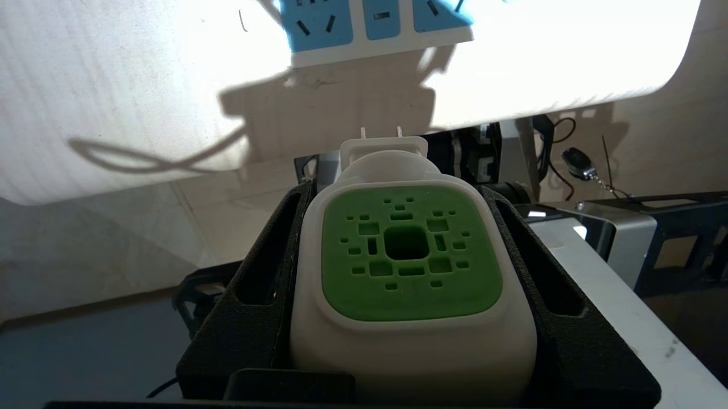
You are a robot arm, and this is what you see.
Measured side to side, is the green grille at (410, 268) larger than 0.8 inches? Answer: yes
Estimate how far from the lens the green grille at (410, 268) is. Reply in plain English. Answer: Seen from the camera, the green grille at (410, 268) lies at a depth of 3.0 inches.
